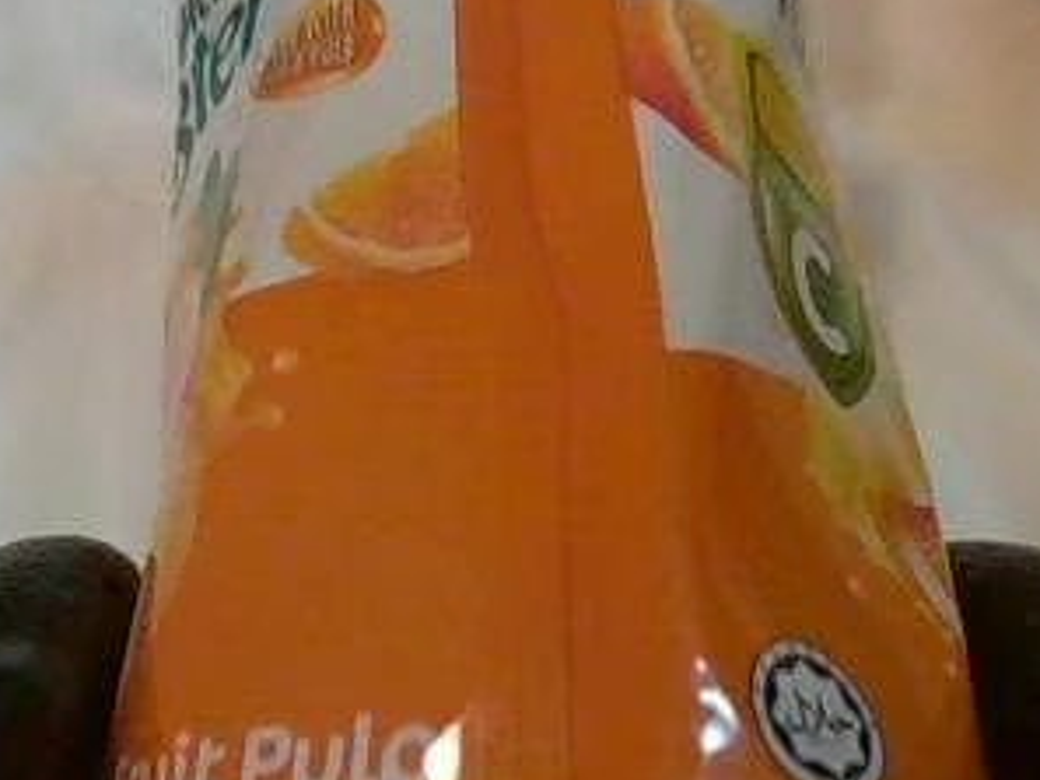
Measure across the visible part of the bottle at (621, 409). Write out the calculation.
Real size ≈ 4.4 cm
Endpoints: (169, 409), (908, 409)
Size in the image = 908 − 169 = 739 px
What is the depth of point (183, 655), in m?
0.073
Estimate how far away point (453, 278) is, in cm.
7.6
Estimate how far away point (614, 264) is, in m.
0.076
